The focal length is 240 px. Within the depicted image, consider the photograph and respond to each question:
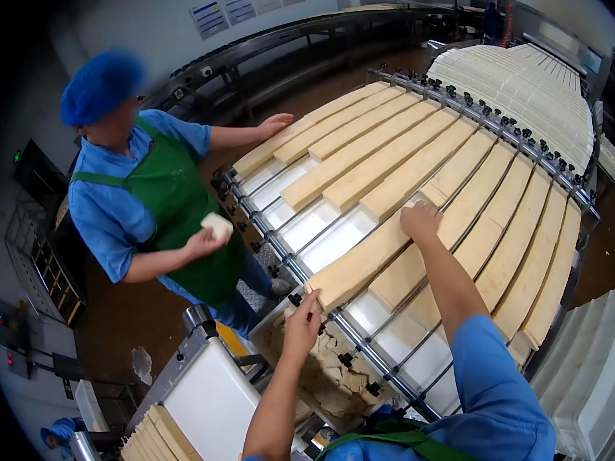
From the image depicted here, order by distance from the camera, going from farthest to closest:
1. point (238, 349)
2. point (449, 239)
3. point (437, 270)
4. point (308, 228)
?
point (238, 349) → point (308, 228) → point (449, 239) → point (437, 270)

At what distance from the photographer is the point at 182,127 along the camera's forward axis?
691mm

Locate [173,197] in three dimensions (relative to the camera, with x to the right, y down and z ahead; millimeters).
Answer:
(-393, -98, 603)

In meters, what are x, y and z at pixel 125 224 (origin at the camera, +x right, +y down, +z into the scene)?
(-0.495, -0.021, 0.499)

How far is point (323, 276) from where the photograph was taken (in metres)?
0.498

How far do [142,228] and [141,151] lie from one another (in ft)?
0.735

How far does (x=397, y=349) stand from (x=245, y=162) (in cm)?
77.2

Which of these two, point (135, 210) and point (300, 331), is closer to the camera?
point (300, 331)

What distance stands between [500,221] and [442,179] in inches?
8.26

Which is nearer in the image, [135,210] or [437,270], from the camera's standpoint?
[437,270]

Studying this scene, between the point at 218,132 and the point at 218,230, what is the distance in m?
0.400

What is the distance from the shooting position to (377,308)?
1.721 ft

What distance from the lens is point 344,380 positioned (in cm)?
80.9

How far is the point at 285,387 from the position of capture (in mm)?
342

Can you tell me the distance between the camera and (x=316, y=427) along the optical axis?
820 millimetres

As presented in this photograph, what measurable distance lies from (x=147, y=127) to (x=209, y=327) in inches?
26.13

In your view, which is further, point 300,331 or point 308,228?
point 308,228

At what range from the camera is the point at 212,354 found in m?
0.599

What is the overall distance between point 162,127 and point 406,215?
78.3 centimetres

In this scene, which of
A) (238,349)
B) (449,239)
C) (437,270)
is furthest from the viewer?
(238,349)

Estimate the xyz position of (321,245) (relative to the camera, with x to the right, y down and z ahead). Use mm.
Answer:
(38, 40, 632)

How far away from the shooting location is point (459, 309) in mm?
309

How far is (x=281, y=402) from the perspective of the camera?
324 mm
